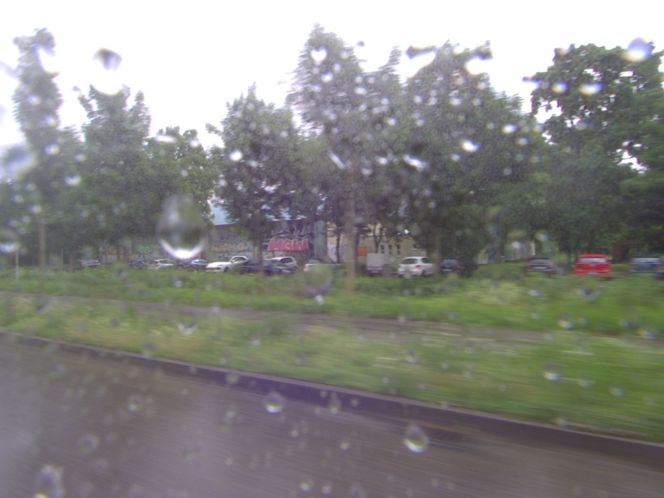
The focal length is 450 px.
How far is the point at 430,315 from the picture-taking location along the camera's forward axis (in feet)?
34.2

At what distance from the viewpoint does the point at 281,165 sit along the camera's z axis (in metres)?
22.5

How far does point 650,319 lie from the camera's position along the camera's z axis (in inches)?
337

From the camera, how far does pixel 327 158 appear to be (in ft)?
38.3

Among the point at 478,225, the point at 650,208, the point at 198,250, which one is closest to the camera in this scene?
the point at 650,208

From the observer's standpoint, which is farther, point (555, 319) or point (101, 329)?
point (555, 319)

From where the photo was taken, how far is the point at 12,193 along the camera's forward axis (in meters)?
22.5

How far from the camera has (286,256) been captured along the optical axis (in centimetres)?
3744

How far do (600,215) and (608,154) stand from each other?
8437 mm

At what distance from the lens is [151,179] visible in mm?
16332

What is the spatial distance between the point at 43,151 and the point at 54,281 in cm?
1249

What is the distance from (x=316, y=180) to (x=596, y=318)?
690 centimetres

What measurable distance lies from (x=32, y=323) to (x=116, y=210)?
9331mm

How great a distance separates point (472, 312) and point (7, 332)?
982cm

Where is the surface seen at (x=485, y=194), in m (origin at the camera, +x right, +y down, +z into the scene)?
(5.67, -1.94, 17.01)

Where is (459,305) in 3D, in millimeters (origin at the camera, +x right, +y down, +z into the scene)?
(2938, 1262, 10534)

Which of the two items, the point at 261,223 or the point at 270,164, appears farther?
the point at 261,223

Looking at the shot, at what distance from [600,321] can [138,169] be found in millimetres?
14976

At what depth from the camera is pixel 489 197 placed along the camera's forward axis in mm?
16800

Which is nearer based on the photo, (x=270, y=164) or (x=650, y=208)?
(x=270, y=164)

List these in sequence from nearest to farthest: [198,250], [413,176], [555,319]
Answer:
[555,319]
[413,176]
[198,250]

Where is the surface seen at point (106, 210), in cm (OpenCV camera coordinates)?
(-878, -144, 1693)

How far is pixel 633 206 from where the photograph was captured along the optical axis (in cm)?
3528
